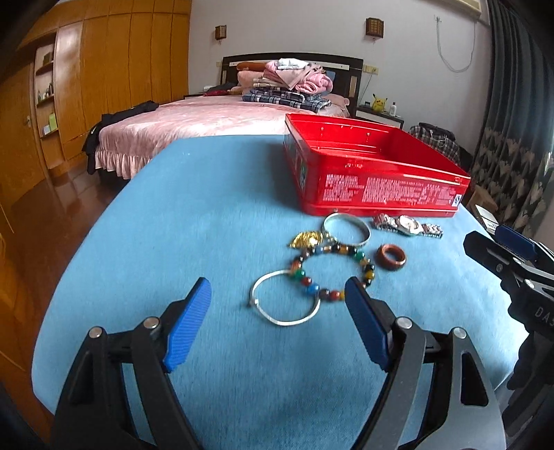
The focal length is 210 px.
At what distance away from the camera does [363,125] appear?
0.36 metres

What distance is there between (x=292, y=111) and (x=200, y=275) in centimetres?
118.8

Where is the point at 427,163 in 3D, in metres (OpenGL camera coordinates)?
(0.257, 0.110, -0.293)

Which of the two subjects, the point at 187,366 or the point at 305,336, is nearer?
the point at 187,366

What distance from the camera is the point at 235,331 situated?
0.12 m

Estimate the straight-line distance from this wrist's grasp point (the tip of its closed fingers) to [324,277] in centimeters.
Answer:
4.5

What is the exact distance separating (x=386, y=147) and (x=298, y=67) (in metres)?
1.14

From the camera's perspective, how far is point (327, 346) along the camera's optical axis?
0.12 m

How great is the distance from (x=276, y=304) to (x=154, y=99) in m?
3.58

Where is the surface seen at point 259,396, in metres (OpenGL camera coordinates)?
(-0.011, -0.092, -0.089)

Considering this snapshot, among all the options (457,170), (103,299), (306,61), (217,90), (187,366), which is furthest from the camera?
(217,90)

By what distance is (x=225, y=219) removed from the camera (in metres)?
0.21

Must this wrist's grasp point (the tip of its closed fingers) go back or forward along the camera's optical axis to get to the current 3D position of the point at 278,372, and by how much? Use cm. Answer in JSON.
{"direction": "back", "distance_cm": 2.9}

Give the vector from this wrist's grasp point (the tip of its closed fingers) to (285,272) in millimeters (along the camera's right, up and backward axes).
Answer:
(6, 0, -28)

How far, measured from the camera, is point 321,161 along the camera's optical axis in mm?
181

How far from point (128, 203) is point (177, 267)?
0.469ft

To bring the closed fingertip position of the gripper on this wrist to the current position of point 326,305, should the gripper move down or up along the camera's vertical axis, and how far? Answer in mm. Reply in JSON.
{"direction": "down", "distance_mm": 19}

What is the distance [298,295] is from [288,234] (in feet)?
0.21

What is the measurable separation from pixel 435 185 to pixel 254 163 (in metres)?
0.26

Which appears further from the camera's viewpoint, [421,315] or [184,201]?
[184,201]

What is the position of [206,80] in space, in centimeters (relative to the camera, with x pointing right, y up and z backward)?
(-112.7, 230.5, -262.6)

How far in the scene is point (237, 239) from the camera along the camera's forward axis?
18.5 centimetres

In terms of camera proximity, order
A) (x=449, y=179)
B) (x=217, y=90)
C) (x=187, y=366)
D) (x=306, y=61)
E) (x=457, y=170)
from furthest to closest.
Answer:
1. (x=217, y=90)
2. (x=306, y=61)
3. (x=457, y=170)
4. (x=449, y=179)
5. (x=187, y=366)

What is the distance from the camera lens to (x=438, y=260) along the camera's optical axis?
173 mm

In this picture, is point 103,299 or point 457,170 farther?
point 457,170

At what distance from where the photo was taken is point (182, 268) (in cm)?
15.6

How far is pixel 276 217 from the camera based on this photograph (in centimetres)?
21.2
